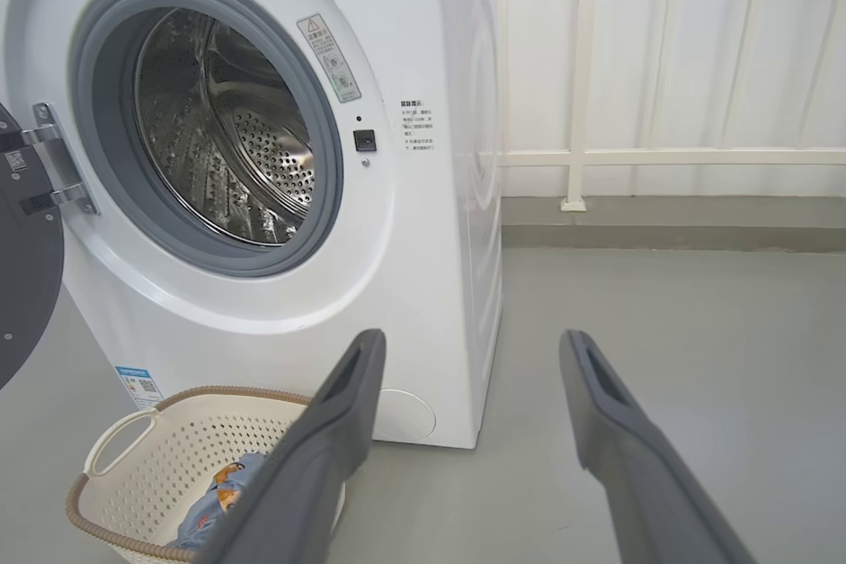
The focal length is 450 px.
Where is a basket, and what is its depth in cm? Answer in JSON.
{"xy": [217, 423], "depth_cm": 63.5}
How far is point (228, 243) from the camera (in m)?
0.584
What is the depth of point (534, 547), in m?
0.516
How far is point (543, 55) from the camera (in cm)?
113.1
